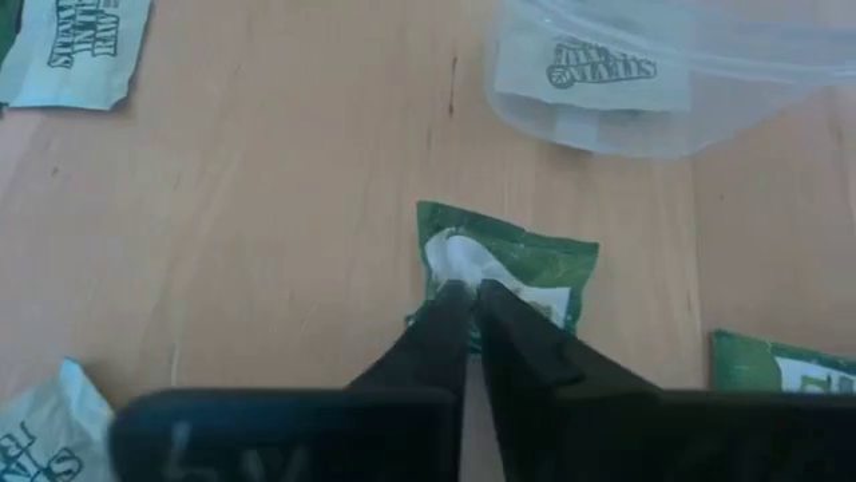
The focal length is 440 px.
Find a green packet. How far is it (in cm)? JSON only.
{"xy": [476, 248], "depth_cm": 11.3}
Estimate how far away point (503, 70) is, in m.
0.126
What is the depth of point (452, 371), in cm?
6.7
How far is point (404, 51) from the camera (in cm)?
13.2
